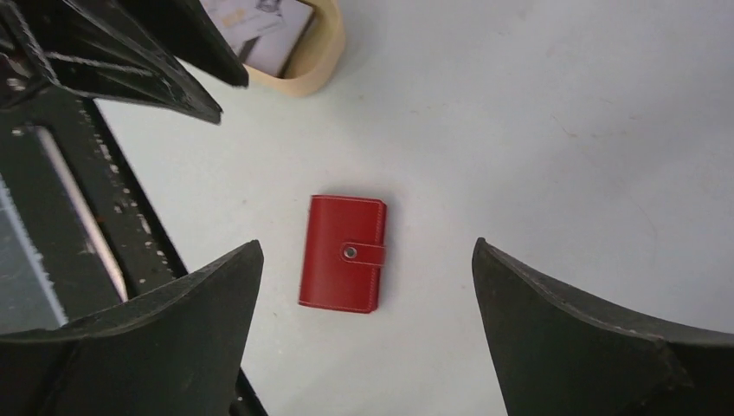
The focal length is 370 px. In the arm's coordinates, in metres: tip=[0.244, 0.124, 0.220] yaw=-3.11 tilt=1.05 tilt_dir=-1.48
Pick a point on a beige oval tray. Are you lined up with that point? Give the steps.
Beige oval tray: pixel (319, 48)
Where the gripper would land, going straight down: (391, 259)
Gap right in the image ~ -0.072 m
Gap up in the image ~ 0.217 m
Image right, in the arm's axes = (cos(yaw), sin(yaw)) = (cos(-3.11), sin(-3.11)) = (-1.000, -0.032)
Image up, in the arm's axes = (-sin(yaw), cos(yaw)) = (0.032, -1.000)
Move = gap right * image right + gap up * image up = -0.072 * (-1.000, -0.032) + 0.217 * (0.032, -1.000) = (0.079, -0.215) m
Goal = tip + move = (0.244, 0.124) + (0.079, -0.215) = (0.323, -0.091) m
Distance to move = sqrt(0.079**2 + (-0.215)**2) = 0.229 m
Lined up (within 0.02 m)? 0.229 >= 0.02, so no
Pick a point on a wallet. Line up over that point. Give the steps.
Wallet: pixel (344, 234)
Where the gripper would land, going straight down: (391, 259)
Gap right in the image ~ -0.041 m
Gap up in the image ~ 0.022 m
Image right, in the arm's axes = (cos(yaw), sin(yaw)) = (cos(-3.11), sin(-3.11)) = (-1.000, -0.032)
Image up, in the arm's axes = (-sin(yaw), cos(yaw)) = (0.032, -1.000)
Move = gap right * image right + gap up * image up = -0.041 * (-1.000, -0.032) + 0.022 * (0.032, -1.000) = (0.042, -0.021) m
Goal = tip + move = (0.244, 0.124) + (0.042, -0.021) = (0.286, 0.103) m
Distance to move = sqrt(0.042**2 + (-0.021)**2) = 0.047 m
Lined up already (within 0.02 m)? 0.047 >= 0.02, so no
